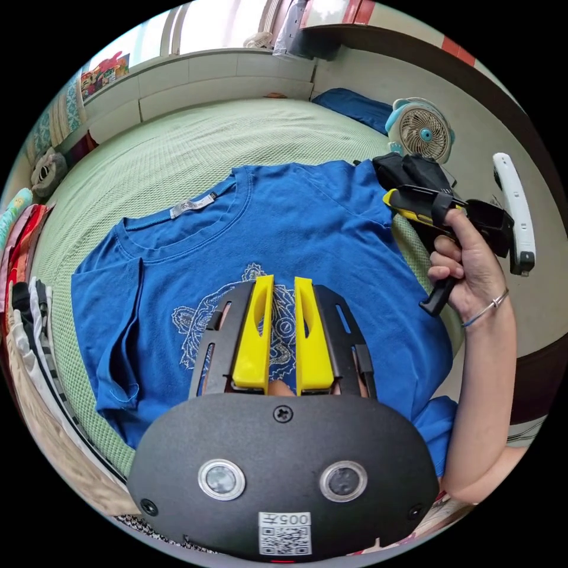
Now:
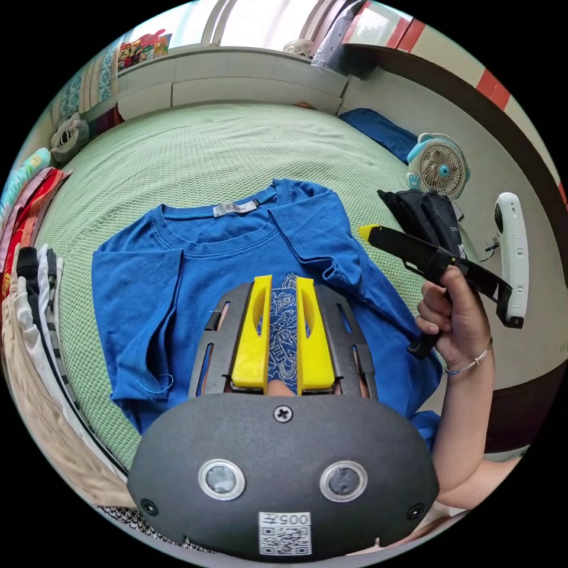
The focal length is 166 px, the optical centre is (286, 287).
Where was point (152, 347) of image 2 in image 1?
[115, 358]
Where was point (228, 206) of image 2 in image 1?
[183, 205]
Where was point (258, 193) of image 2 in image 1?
[216, 186]
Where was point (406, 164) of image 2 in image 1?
[386, 135]
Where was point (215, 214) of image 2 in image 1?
[171, 216]
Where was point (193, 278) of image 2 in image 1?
[151, 285]
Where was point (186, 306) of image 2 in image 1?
[146, 314]
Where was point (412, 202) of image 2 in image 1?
[392, 165]
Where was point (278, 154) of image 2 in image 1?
[241, 144]
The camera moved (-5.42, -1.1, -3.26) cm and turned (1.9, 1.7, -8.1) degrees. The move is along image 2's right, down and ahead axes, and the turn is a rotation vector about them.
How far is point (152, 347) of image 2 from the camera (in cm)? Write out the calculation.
Match in image 1: (115, 358)
Lens distortion: too large to triangulate
Estimated depth ≈ 13.9 cm
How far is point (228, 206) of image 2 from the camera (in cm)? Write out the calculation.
Match in image 1: (183, 205)
Lens distortion: too large to triangulate
Estimated depth ≈ 25.4 cm
